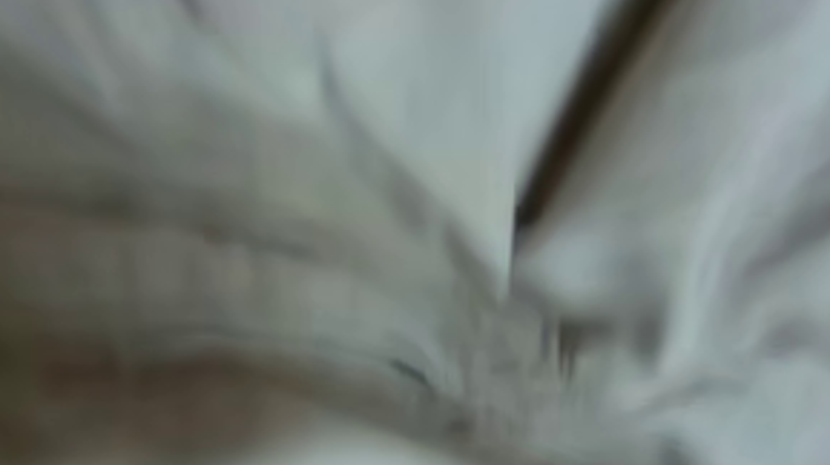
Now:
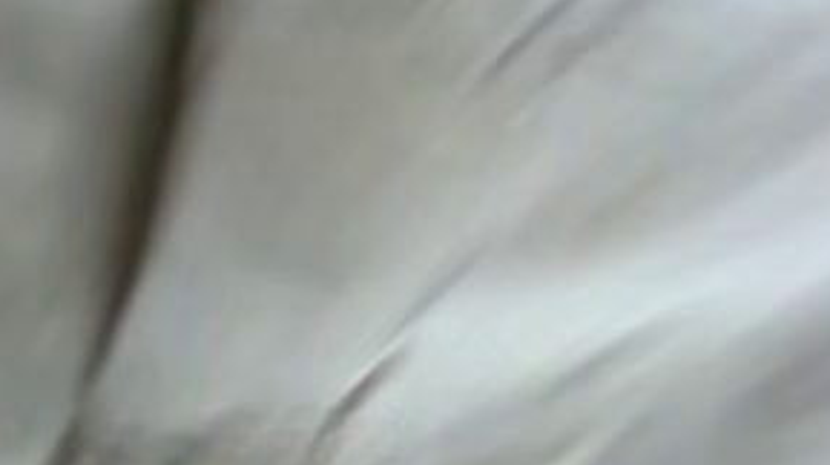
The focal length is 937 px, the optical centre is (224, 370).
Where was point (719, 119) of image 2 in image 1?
out of view
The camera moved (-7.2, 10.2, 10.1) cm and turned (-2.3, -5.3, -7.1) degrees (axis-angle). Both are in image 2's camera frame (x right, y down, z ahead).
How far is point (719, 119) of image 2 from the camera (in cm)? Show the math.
In image 1: out of view, so can't triangulate
Depth ≈ 16.0 cm
